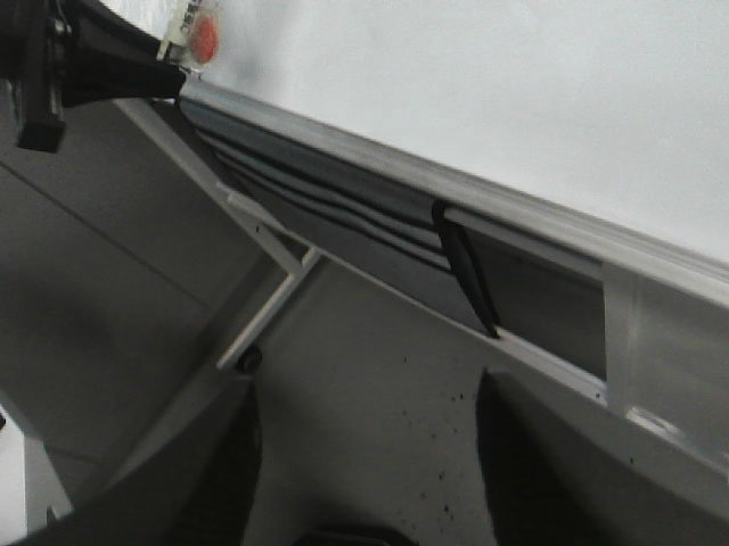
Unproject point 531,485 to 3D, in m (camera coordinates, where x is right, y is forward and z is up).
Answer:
(0.025, 0.085, -0.034)

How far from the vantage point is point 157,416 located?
4.051 feet

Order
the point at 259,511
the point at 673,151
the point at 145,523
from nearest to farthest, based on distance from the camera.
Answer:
the point at 145,523
the point at 673,151
the point at 259,511

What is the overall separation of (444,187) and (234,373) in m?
1.054

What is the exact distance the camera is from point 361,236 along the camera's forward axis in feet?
2.009

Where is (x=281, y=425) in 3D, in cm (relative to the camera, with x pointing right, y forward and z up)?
(-18.5, 118.5, -35.0)

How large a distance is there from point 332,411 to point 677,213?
3.279 feet

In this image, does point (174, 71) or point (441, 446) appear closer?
point (174, 71)

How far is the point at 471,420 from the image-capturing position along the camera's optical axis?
1048mm

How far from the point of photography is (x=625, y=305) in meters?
0.378

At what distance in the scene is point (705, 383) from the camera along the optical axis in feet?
1.377

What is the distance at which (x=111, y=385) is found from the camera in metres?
1.101

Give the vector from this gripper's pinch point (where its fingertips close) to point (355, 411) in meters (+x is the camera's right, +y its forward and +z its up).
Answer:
(-0.028, 1.023, -0.276)

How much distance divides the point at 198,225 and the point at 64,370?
34.8 cm

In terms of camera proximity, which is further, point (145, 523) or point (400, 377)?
point (400, 377)

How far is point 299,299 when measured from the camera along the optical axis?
4.295 ft

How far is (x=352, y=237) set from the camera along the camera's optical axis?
2.100 feet

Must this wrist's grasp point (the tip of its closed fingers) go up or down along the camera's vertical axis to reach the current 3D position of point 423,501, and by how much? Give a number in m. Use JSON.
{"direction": "down", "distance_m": 0.400}

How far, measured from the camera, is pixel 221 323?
4.079ft

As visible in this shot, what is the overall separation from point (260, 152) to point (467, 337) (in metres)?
0.671

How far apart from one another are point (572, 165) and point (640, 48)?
2.27 inches

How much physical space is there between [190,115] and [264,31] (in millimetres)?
307

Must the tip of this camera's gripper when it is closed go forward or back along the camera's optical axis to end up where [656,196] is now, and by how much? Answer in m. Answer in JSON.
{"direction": "forward", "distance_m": 0.126}

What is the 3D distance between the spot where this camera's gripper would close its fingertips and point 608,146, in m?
0.189

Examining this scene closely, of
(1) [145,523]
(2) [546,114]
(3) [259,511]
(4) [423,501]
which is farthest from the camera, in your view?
(3) [259,511]

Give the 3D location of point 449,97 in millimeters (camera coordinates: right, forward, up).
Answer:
(43, 299, 87)

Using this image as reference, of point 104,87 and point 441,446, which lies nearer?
point 104,87
